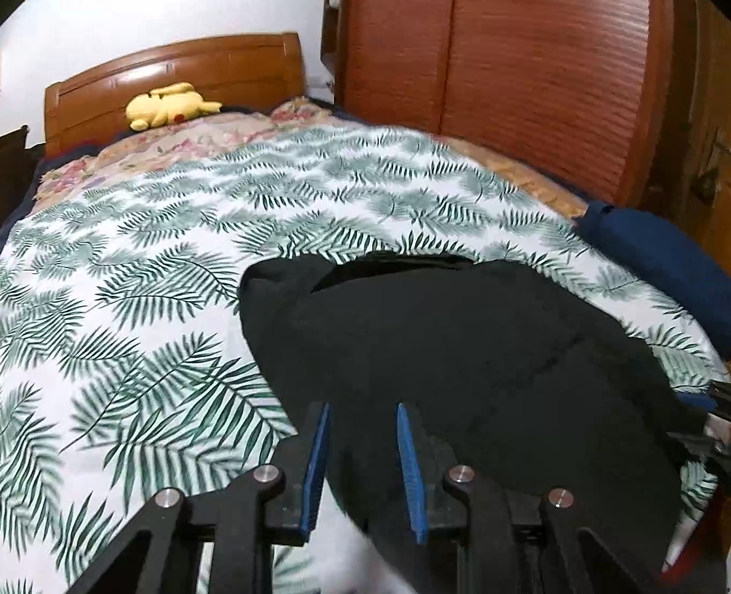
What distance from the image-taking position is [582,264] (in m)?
0.41

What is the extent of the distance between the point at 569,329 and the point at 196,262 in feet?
1.33

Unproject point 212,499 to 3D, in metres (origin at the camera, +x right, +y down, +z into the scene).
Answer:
(-0.040, 0.051, 0.067)

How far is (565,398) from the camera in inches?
5.61

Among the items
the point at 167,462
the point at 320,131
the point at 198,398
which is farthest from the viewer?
the point at 320,131

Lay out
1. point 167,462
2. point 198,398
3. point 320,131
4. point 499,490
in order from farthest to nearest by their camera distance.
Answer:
point 320,131
point 198,398
point 167,462
point 499,490

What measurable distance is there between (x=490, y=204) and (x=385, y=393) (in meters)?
0.50

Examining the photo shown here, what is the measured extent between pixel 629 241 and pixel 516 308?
1.134ft

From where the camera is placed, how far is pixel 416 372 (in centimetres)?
15.7

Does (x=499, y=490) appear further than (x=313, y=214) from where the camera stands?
No

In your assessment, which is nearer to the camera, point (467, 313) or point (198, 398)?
point (467, 313)

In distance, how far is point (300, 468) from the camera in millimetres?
78

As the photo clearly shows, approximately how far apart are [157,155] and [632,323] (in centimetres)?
144.4

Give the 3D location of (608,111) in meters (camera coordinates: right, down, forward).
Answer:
(0.570, -0.461, 0.533)

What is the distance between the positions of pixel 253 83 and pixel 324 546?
1.93 meters

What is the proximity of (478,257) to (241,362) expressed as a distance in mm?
320

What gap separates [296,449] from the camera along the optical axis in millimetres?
87

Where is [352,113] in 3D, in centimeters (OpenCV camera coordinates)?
(-6.5, -91.0, 146.1)

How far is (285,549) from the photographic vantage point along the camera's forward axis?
0.14 metres

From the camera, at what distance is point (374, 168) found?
2.149 ft

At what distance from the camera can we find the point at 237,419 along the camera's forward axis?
214 millimetres

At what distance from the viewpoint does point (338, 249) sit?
1.373ft

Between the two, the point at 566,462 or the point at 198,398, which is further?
the point at 198,398
